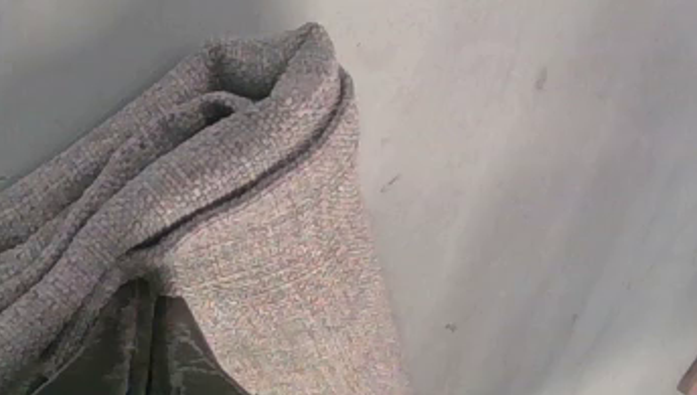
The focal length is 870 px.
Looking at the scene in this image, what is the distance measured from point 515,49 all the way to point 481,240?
2.30 inches

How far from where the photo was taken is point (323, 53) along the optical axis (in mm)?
138

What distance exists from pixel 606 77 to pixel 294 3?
0.14 meters

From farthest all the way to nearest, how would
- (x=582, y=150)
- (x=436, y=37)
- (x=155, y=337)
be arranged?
(x=582, y=150), (x=436, y=37), (x=155, y=337)

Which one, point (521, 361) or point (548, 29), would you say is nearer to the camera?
point (548, 29)

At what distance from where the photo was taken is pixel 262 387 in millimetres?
164

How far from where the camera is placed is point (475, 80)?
0.21m

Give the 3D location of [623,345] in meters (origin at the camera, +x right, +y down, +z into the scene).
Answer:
(0.114, 0.064, 0.405)

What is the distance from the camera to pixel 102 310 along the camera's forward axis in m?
0.12

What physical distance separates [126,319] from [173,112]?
0.04 m

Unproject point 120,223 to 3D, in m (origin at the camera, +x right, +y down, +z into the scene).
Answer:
(-0.033, 0.004, 0.124)

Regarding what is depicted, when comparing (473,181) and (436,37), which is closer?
(436,37)

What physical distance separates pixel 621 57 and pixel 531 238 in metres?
0.06

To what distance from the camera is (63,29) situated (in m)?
0.12

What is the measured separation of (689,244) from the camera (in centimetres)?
40.2

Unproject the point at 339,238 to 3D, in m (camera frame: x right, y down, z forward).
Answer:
(-0.002, 0.007, 0.153)

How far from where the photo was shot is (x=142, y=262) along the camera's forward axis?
0.13m

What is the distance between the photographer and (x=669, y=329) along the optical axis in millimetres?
442

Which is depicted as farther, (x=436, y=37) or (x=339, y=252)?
(x=436, y=37)

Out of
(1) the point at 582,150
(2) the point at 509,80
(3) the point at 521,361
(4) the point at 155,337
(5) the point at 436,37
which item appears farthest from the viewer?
(3) the point at 521,361

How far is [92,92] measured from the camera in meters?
0.13

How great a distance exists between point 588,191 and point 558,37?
75mm

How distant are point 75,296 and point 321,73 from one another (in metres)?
0.05
